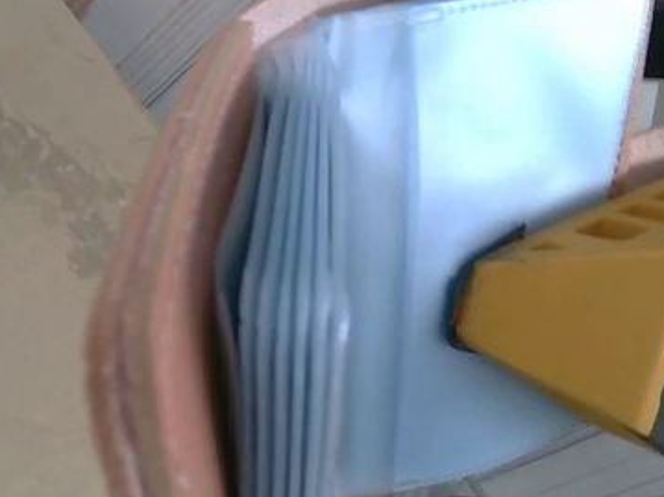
Give me the range from the camera to the spot at pixel (47,385). In millimetres, please. 376 mm
Give me the depth of the spot at pixel (45,159). In millimetres, please. 478 mm
Estimate the distance between the camera and the spot at pixel (650,324). In millimetres, please. 129 mm
camera distance: the spot at pixel (10,339) less than the spot at pixel (479,19)? Return a boolean. false
What distance is the spot at pixel (598,281) from the camera at in millimetres? 128 mm
How far away from the viewer does the spot at pixel (405,436) sit in millimetres? 141 mm
